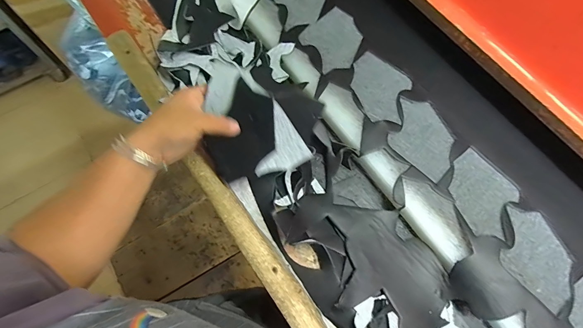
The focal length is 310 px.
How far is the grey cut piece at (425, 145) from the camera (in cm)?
50.3
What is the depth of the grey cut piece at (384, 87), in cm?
53.4
